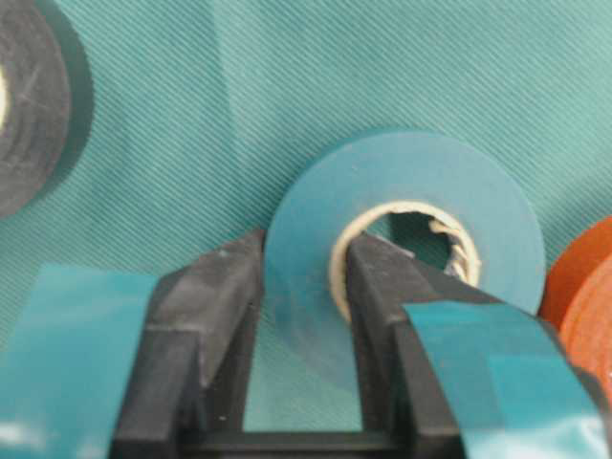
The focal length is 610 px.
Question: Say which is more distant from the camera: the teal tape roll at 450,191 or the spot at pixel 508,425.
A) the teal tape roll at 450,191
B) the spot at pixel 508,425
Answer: A)

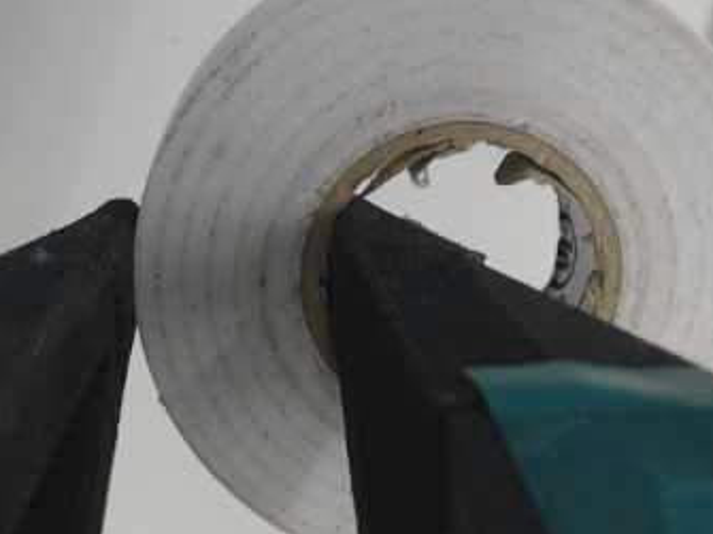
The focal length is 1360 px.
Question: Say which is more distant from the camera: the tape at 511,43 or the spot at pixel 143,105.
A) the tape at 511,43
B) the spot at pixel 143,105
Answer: B)

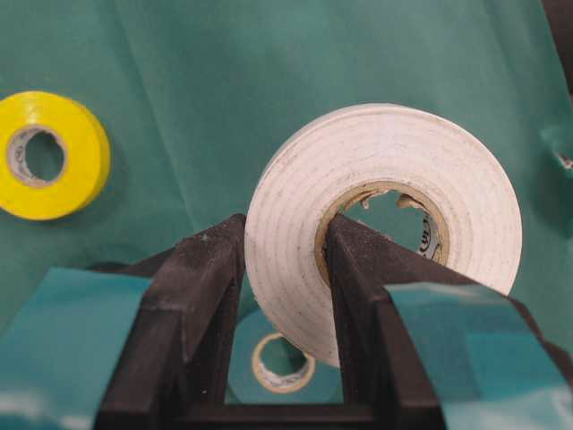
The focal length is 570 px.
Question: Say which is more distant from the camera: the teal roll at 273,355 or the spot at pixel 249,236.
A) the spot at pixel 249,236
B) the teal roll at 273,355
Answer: B)

